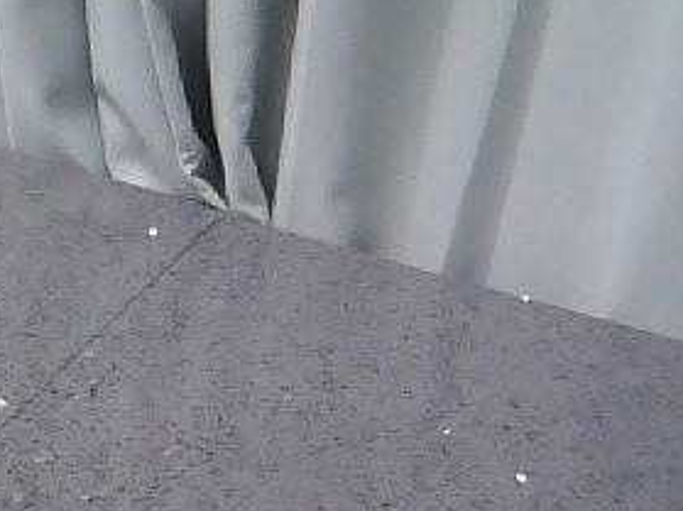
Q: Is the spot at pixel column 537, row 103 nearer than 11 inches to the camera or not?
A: No.
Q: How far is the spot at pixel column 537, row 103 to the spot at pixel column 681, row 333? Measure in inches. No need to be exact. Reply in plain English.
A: The distance is about 6 inches.
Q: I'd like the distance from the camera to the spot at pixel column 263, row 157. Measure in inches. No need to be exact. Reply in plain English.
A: Around 28 inches.
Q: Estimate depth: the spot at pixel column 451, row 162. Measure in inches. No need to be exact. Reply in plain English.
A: Its depth is about 27 inches.
